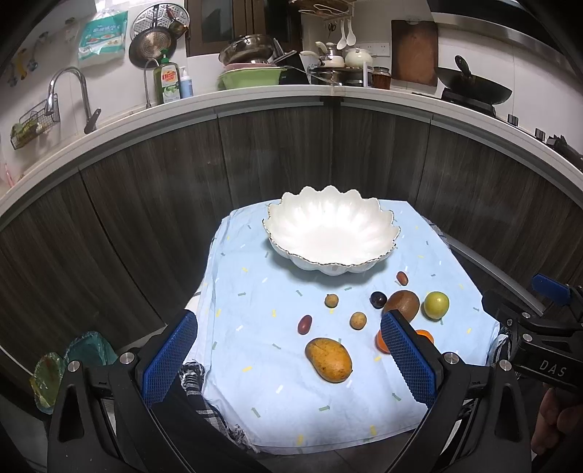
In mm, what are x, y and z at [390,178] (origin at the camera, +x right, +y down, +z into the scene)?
(339, -226, 665)

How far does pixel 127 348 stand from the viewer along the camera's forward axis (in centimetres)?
65.8

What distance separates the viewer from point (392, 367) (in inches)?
10.46

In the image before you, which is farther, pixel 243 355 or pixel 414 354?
pixel 243 355

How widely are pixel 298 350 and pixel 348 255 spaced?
0.753ft

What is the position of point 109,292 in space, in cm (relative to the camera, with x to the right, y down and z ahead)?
(-56.8, 14.6, 53.3)

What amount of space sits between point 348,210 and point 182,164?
45.3cm

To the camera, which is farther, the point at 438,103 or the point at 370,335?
the point at 438,103

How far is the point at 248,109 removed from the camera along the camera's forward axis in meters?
0.55

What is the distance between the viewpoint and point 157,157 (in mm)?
466

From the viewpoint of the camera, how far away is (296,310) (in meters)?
0.36

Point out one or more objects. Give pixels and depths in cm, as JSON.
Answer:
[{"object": "mango", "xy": [329, 359], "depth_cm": 25.9}]

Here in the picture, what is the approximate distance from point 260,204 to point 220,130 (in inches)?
9.68

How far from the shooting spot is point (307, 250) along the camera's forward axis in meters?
0.47

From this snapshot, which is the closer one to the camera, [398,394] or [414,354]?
[414,354]

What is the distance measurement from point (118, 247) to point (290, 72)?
116.0 centimetres

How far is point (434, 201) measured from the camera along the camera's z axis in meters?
0.56

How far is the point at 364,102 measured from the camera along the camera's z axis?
0.59m
